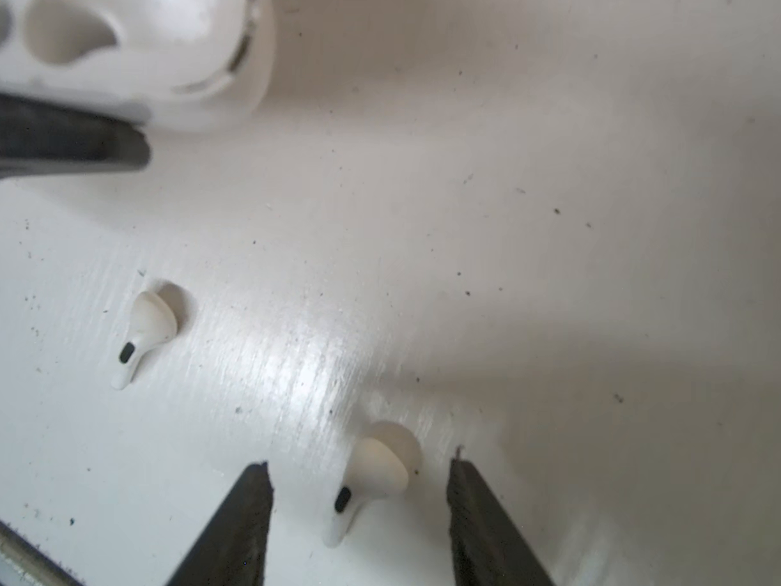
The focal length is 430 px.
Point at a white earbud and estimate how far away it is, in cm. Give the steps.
Location: (383, 462)
Edge pixels: (336, 545), (403, 427)
Span in pixels = √((403 − 336)² + (545 − 427)²) = 136 px
Actual span ≈ 3.8 cm
Distance from the camera = focal length × actual span ÷ span in pixels = 430 × 3.8 ÷ 136 = 12.0 cm
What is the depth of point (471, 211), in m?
0.12
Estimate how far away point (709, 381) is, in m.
0.10
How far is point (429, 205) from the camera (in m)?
0.12
